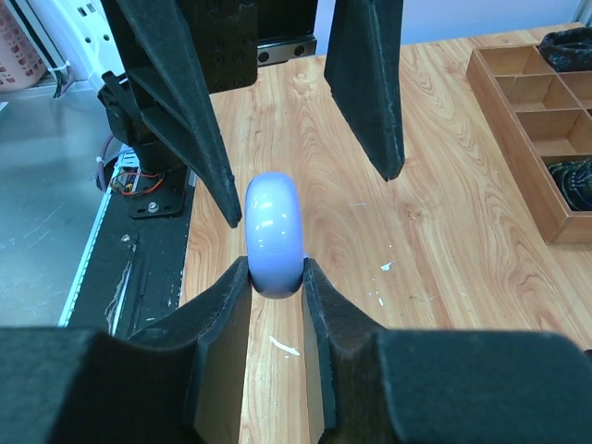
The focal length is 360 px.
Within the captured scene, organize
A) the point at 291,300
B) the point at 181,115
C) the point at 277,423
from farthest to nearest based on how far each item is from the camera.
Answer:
the point at 291,300, the point at 277,423, the point at 181,115

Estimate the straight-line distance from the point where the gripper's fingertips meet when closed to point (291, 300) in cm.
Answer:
23.5

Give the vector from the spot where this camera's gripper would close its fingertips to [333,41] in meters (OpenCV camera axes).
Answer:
(0.026, -0.105, 0.023)

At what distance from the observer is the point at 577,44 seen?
0.51 m

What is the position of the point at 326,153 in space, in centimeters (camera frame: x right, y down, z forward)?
(4.8, -9.5, 51.2)

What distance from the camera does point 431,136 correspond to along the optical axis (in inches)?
20.25

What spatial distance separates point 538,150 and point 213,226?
1.435 ft

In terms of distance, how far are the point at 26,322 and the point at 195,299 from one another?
0.40m

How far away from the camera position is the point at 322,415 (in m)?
0.07

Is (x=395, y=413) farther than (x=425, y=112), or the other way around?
(x=425, y=112)

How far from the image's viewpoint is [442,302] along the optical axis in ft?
1.17

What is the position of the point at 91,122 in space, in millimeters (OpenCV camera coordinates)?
(-350, -168, 618)

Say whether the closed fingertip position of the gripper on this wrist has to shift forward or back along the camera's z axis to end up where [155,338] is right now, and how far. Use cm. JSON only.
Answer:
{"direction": "back", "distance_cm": 8.0}

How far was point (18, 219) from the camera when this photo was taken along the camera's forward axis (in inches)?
19.04

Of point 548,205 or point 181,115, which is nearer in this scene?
point 181,115

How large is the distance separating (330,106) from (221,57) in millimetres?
439

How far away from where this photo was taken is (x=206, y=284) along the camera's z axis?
0.40 meters

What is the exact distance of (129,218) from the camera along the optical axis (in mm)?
464

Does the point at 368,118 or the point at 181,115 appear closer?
the point at 181,115

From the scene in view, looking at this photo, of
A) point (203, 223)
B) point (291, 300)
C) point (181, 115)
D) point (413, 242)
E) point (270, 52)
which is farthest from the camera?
point (203, 223)

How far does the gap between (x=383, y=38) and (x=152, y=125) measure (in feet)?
0.35

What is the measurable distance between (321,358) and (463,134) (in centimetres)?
52.5

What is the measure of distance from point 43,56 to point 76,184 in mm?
347

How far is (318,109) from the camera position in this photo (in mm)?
581

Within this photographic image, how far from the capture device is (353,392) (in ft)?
0.17

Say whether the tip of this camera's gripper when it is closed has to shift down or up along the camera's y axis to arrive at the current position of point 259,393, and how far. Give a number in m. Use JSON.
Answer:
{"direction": "down", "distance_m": 0.136}

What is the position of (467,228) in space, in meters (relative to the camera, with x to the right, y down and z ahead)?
(0.200, 0.010, 0.410)
